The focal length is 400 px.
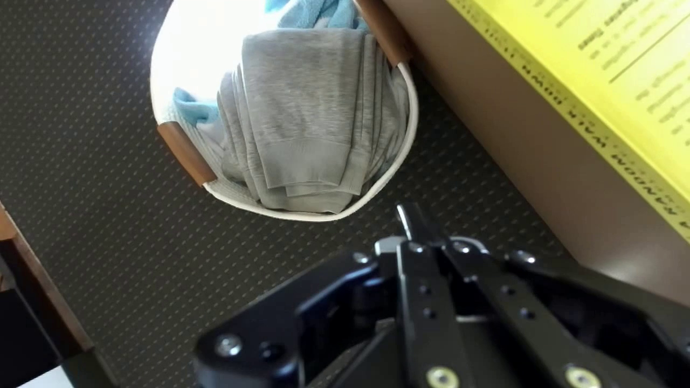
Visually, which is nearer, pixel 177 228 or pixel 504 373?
pixel 504 373

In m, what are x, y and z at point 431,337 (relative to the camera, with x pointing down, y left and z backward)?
(0.029, -0.017, -0.080)

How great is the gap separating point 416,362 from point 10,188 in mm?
1476

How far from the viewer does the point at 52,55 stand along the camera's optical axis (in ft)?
3.549

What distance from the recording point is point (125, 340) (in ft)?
3.546

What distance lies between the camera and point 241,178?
62.7cm

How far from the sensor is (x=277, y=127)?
0.565 m

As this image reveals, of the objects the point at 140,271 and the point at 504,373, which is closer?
the point at 504,373

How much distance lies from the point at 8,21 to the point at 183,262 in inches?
33.46

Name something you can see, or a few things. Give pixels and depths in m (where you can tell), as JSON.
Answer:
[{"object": "floor", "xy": [135, 215], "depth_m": 1.045}, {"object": "basket", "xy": [413, 113], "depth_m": 0.525}, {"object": "yellow book", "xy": [608, 80]}]

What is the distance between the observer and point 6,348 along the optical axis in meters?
0.983

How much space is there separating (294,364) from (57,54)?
1325 mm

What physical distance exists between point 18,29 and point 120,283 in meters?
0.767

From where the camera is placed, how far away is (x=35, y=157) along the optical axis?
1.122m

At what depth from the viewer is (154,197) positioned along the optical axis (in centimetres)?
102.5

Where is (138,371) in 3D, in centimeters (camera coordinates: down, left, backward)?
(48.0, 56.9, -107.5)

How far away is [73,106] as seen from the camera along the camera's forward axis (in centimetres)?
107.5

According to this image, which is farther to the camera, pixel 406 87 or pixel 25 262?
pixel 25 262
